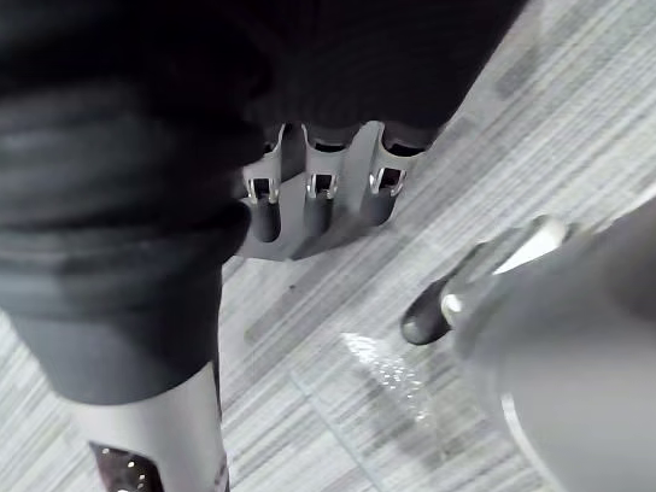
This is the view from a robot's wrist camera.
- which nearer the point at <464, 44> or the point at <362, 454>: The point at <464, 44>
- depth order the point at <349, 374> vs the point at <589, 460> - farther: The point at <349, 374>
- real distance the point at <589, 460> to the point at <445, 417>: 498 millimeters
